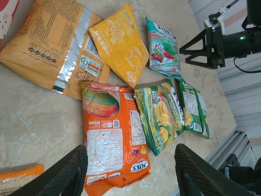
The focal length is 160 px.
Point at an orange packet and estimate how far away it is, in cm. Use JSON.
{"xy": [116, 151], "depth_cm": 24.3}
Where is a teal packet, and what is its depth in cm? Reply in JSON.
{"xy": [163, 49], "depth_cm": 40.5}
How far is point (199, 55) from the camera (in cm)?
39.9
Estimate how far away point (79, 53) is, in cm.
25.0
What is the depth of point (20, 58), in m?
0.199
